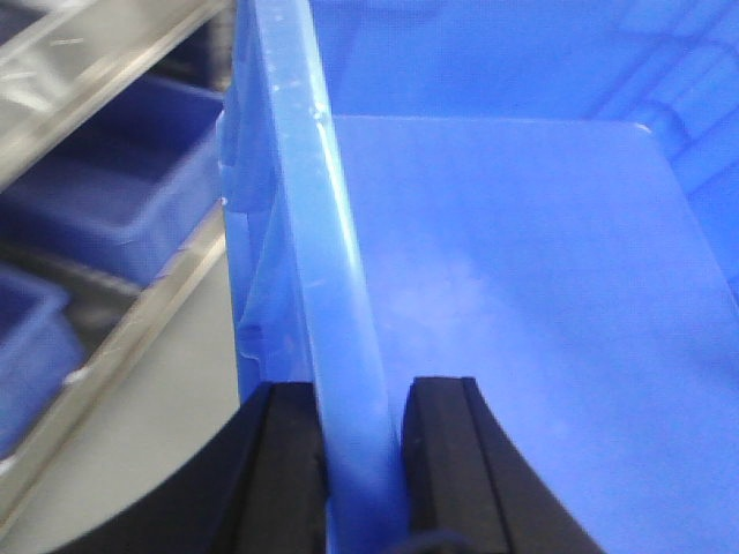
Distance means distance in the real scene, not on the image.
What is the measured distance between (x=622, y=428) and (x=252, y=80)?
0.263 meters

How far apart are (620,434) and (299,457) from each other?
0.897 feet

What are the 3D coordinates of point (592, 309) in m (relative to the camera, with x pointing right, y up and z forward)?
(0.139, -0.034, 0.335)

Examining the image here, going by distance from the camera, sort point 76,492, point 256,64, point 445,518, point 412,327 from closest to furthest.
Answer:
1. point 445,518
2. point 256,64
3. point 412,327
4. point 76,492

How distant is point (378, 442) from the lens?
0.103 meters

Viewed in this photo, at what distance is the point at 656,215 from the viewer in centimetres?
38.9

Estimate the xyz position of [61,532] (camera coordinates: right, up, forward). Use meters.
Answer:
(-0.534, -0.512, 1.039)

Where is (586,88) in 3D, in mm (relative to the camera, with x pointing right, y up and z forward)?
(149, 106, 371)

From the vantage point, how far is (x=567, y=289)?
1.117 feet

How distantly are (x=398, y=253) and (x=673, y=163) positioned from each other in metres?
0.234

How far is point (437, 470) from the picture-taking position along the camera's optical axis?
8.3 centimetres

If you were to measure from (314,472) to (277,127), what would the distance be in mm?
68

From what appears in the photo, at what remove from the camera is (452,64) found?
33.0 centimetres

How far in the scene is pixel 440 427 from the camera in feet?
0.304

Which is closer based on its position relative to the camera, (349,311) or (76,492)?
(349,311)

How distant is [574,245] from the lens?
0.359 m

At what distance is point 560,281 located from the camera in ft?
1.122

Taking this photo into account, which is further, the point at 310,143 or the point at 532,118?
the point at 532,118

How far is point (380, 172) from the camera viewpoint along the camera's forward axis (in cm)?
33.1

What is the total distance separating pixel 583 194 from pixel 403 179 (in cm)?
12.5

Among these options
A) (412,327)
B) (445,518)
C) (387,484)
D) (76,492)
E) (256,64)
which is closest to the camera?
(445,518)

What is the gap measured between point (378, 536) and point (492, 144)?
0.301 m
